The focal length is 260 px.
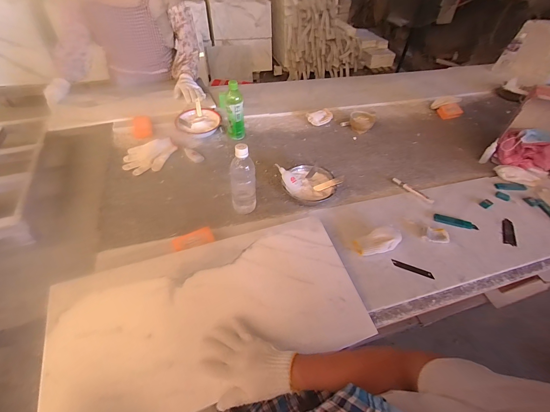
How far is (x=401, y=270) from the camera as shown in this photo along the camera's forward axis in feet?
2.132

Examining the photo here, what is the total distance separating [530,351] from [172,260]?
165.5 centimetres

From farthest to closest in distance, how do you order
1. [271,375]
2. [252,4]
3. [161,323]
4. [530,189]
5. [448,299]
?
[252,4]
[530,189]
[448,299]
[161,323]
[271,375]

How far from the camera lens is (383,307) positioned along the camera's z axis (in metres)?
0.589

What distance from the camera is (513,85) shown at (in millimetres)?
1363

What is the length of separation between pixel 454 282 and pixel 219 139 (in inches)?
33.03

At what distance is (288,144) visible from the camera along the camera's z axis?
965 millimetres

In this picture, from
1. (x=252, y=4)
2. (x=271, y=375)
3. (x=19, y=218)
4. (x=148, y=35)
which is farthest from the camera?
(x=252, y=4)

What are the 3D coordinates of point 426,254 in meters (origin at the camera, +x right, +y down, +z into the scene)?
(0.387, 0.124, 0.671)

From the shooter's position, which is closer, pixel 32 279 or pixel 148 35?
pixel 148 35

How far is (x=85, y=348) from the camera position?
49.1cm

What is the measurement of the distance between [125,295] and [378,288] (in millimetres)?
558

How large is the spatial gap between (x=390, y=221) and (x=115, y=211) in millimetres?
754

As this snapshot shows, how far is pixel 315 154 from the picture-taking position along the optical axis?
953 mm

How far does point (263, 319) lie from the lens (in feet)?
1.746

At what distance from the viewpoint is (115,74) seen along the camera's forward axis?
1.140 metres

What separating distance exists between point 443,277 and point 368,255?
185 millimetres

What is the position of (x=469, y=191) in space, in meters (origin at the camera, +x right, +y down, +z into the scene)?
(0.639, -0.047, 0.866)

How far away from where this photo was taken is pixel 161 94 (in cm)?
109.4

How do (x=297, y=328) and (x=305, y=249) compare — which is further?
(x=305, y=249)

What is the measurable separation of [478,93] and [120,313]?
1.753 metres

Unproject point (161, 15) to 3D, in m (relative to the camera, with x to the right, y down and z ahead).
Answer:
(-0.459, -0.770, 1.065)

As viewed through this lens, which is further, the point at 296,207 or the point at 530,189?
the point at 530,189
